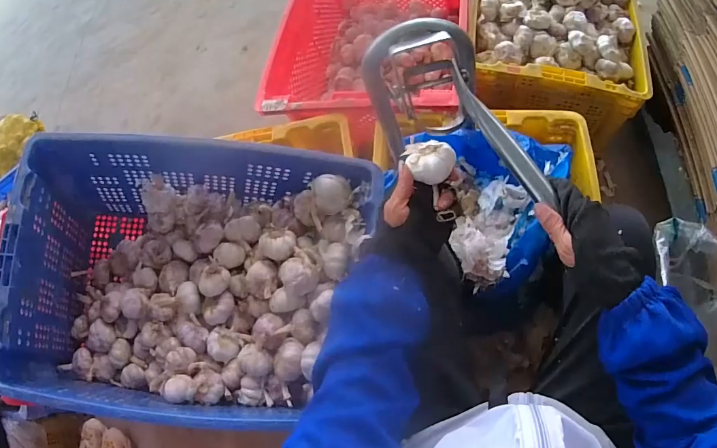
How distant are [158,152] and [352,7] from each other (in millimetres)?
846

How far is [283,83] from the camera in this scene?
902mm

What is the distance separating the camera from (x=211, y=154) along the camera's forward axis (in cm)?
63.5

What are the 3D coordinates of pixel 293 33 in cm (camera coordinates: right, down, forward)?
(-16.1, -46.5, 93.5)

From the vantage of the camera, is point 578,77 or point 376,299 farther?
point 578,77

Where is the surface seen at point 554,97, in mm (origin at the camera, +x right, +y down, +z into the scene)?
(424, -290, 820)

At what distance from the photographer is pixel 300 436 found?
0.337 metres

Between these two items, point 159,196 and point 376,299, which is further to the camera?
point 159,196

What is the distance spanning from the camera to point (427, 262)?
43.0 centimetres

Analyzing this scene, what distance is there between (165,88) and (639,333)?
5.115 ft

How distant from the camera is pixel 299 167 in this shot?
661mm

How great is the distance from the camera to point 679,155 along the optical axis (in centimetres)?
74.4

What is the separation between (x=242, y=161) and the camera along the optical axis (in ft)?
2.128

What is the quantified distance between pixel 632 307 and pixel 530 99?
665 mm

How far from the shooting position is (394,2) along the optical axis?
3.664 feet

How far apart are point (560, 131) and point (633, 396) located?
52.4 cm

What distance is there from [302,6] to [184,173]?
0.552 metres

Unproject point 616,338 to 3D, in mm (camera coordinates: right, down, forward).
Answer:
(227, 95, 307)

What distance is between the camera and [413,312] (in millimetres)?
402

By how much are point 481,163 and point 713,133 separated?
1.646 ft
